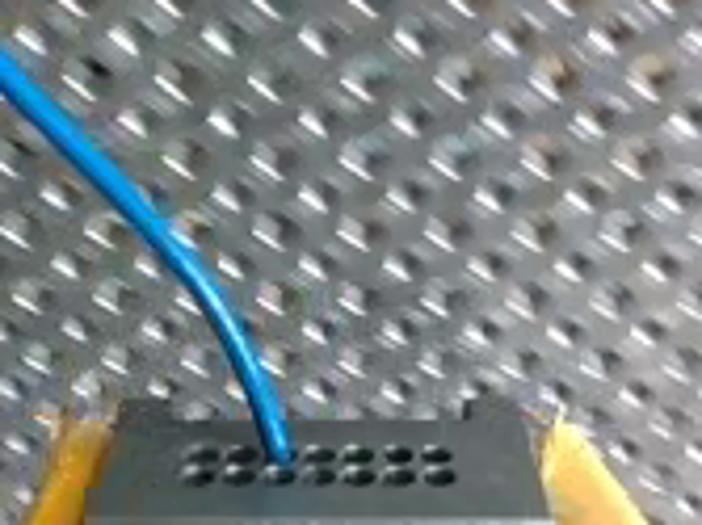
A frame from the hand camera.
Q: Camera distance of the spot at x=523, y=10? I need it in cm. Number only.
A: 26.4
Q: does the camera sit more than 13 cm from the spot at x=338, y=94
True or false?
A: true
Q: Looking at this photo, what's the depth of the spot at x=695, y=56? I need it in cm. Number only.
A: 26.9
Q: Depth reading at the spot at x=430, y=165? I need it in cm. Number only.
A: 28.5
